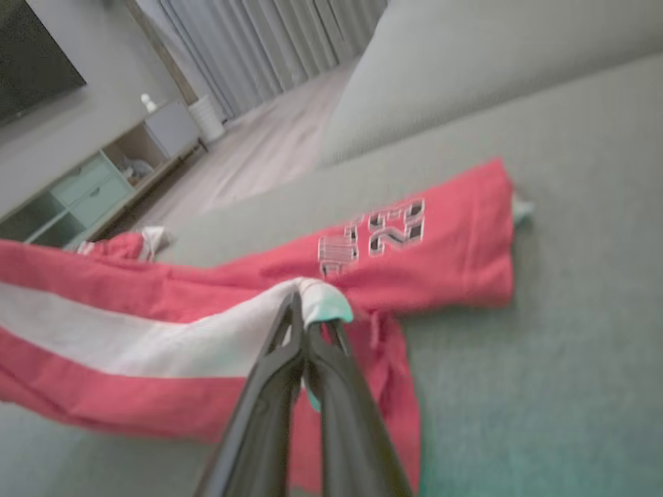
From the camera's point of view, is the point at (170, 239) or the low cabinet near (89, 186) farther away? Farther: the low cabinet near (89, 186)
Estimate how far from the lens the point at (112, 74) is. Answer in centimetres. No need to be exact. Maybe 269 cm.
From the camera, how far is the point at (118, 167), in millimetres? That's 2458 mm.
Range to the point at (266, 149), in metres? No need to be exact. Approximately 2.20 m.
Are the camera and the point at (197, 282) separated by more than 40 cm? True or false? False
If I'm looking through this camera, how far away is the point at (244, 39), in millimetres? I'd estimate 3494 mm.
